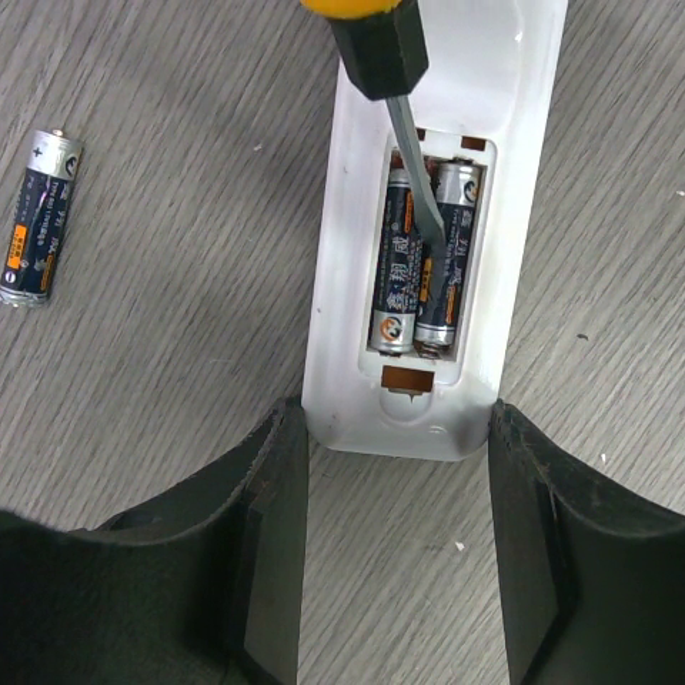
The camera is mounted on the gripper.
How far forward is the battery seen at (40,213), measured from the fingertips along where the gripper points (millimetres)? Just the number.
25
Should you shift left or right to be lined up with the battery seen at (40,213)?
left
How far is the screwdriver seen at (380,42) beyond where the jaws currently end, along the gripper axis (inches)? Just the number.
0.2
